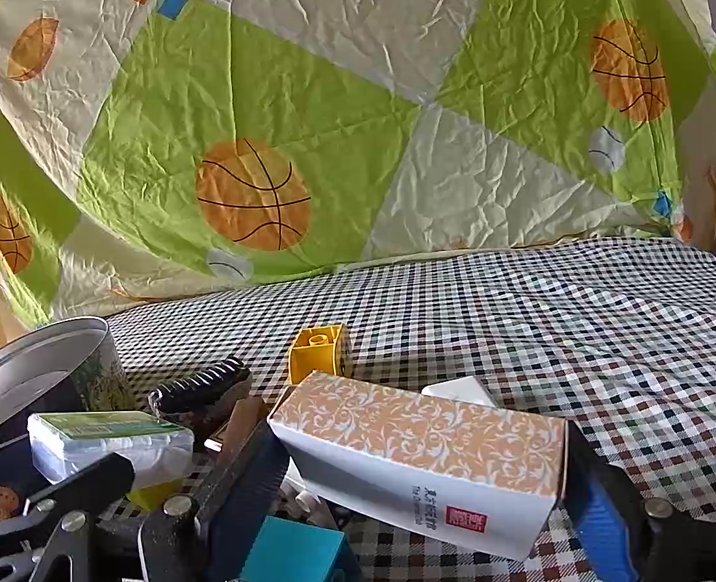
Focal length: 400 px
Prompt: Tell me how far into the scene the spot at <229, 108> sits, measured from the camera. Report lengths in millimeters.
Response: Approximately 463 millimeters

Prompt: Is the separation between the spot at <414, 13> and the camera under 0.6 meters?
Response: Yes

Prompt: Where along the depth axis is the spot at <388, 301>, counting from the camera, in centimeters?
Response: Approximately 42.7 centimeters

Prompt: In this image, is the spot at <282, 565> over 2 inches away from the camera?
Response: Yes

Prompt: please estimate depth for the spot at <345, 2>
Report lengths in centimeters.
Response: Approximately 41.6 centimeters

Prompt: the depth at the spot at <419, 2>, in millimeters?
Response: Approximately 412 millimeters

